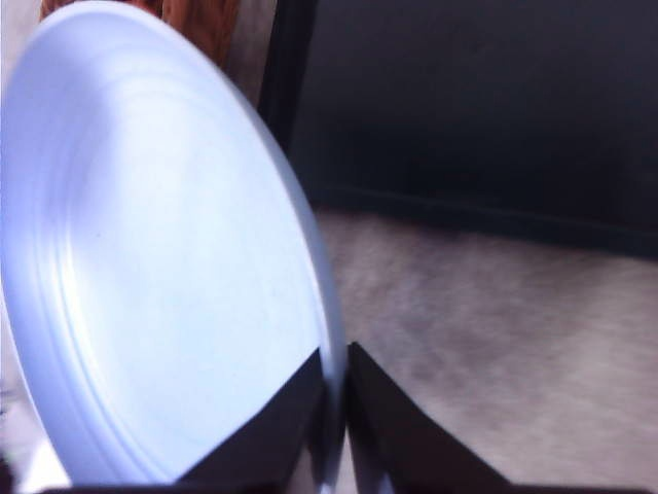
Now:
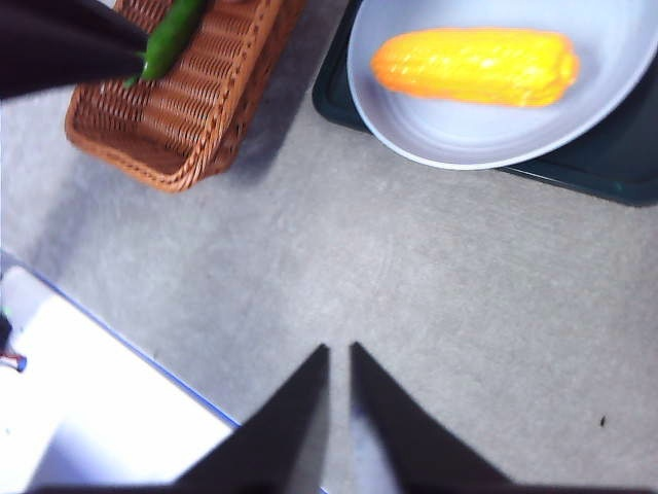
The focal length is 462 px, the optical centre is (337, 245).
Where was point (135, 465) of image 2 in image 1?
out of view
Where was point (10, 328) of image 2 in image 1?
[15, 478]
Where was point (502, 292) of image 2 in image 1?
[558, 443]
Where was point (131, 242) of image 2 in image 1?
hidden
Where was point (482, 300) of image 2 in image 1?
[528, 455]
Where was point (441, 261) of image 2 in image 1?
[454, 392]
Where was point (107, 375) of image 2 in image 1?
out of view
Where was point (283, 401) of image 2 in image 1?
on the gripper
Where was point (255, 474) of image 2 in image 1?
on the gripper
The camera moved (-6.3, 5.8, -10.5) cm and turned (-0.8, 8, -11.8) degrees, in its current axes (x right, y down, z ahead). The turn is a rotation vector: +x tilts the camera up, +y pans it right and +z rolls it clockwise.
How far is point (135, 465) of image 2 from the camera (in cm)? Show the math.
Same point in image 1: out of view, so can't triangulate
Depth ≈ 40.2 cm
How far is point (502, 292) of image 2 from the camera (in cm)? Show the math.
Same point in image 1: (558, 443)
Lens distortion: small
Without the rotation = (558, 443) rotated by (0.8, -8, 11.8) degrees = (442, 459)
Parallax in y = 459 - 292 = 167 px
Pixels from centre = 459 - 245 = 214 px
Depth = (focal length × move down - pixels from centre × move ahead) / parallax = (462 × 5.8 - 214 × (-10.5)) / 167 = (2679.6 - (-2247)) / 167 = 4926.6 / 167 = 29.5 cm
